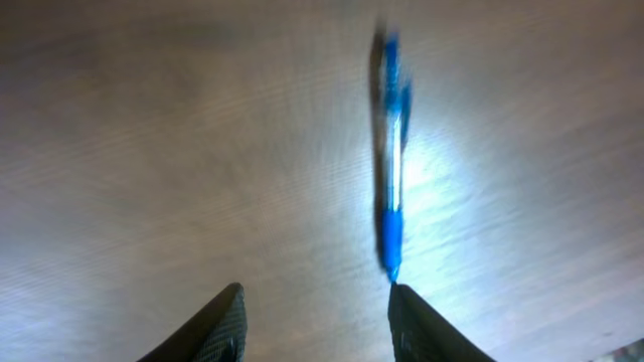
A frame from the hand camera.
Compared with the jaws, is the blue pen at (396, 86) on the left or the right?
right

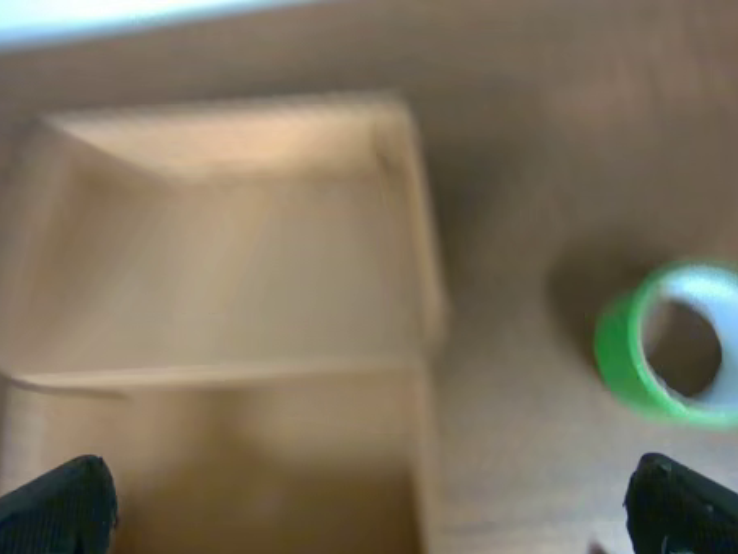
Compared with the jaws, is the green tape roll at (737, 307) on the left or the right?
right

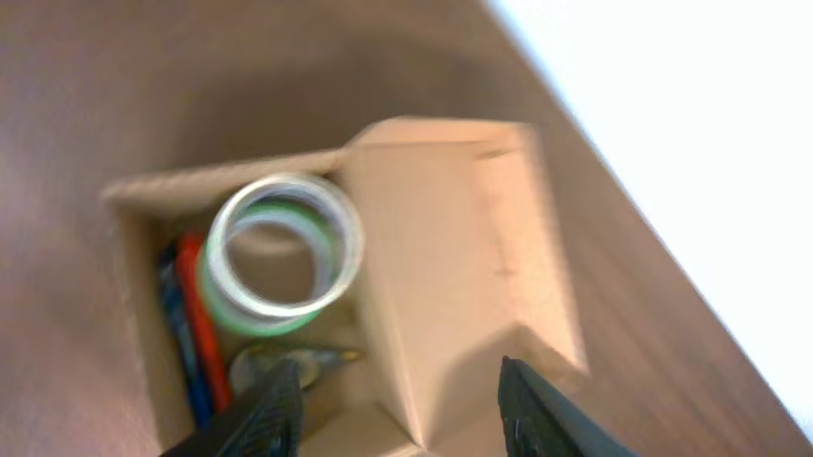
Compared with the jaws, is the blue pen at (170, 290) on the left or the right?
left

